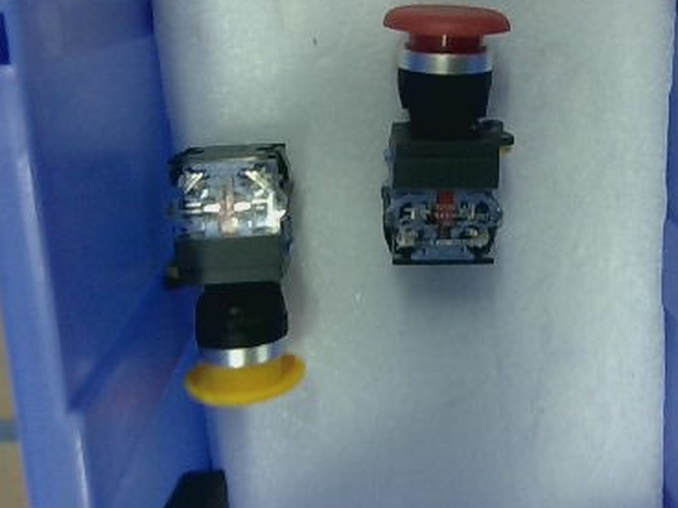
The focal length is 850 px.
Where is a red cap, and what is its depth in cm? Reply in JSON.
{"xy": [437, 26], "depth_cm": 24.6}
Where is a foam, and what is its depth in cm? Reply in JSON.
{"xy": [478, 404], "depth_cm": 30.0}
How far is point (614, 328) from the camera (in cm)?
30.0
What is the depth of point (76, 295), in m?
0.193
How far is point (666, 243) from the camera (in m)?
0.294
